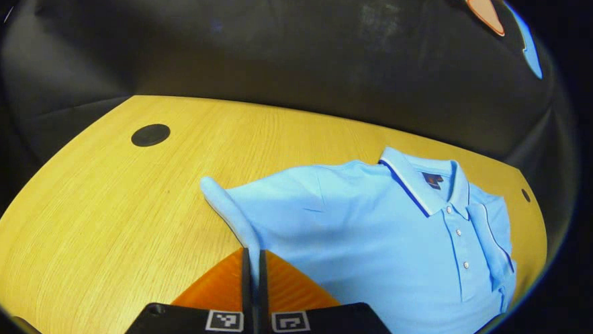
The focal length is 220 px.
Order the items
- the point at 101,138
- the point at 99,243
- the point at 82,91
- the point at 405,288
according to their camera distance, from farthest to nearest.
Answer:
the point at 82,91, the point at 101,138, the point at 405,288, the point at 99,243

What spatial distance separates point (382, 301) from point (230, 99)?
35.1 cm

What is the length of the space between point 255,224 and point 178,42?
293 millimetres

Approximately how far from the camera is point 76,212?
4.51 inches

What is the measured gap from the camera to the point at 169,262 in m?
0.119

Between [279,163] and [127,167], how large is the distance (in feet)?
0.547

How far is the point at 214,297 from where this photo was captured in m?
0.078

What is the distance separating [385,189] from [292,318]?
0.191 m

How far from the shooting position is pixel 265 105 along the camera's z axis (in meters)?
0.325

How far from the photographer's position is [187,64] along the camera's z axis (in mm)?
256

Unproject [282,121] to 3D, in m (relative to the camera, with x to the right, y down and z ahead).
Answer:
(-0.019, -0.073, 0.298)

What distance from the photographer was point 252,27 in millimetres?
222

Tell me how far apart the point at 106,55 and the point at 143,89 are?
10.8 centimetres

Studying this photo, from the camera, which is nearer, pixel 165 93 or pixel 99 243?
pixel 99 243

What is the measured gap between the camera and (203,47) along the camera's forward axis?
0.237 m

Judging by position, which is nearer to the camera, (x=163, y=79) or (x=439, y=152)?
(x=163, y=79)

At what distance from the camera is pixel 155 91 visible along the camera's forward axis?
11.36 inches

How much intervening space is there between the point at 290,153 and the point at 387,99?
198 millimetres

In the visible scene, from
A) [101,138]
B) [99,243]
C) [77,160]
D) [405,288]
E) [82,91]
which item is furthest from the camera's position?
[82,91]

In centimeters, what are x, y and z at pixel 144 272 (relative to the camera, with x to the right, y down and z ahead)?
(-10.2, 8.7, 10.6)

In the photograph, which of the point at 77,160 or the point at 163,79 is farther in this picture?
the point at 163,79

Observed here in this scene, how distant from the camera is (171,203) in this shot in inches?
6.21

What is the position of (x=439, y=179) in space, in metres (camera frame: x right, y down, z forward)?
(0.208, 0.020, 0.259)
